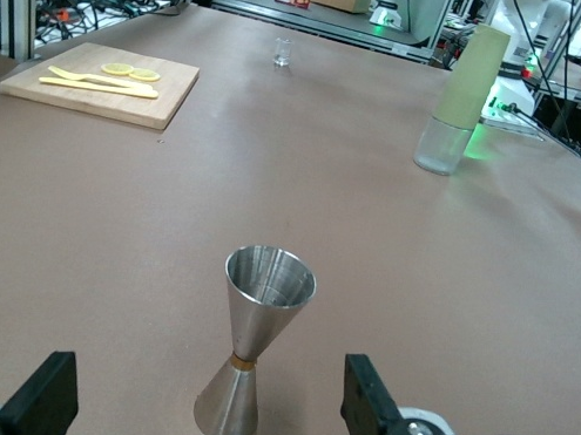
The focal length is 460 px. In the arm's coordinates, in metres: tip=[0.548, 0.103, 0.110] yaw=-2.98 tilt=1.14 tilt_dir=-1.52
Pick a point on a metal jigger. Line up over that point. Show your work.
Metal jigger: pixel (269, 284)
Going straight down, the gripper lands: below the picture
Offset right in the picture ≈ 0.032 m
Offset up in the picture ≈ 0.077 m
Picture right, in the arm's axes = (cos(yaw), sin(yaw)) = (cos(-2.98), sin(-2.98)) = (-0.987, -0.161)
Picture up, in the arm's axes = (-sin(yaw), cos(yaw)) = (0.161, -0.987)
Move = offset right × picture right + offset up × picture up = 0.032 × (-0.987, -0.161) + 0.077 × (0.161, -0.987) = (-0.019, -0.081) m
Goal = tip + move = (0.548, 0.103) + (-0.019, -0.081) = (0.529, 0.022) m
Length of the move = √((-0.019)² + (-0.081)²) = 0.083 m
Lined up to begin with (within 0.02 m)? 0.083 ≥ 0.02, so no
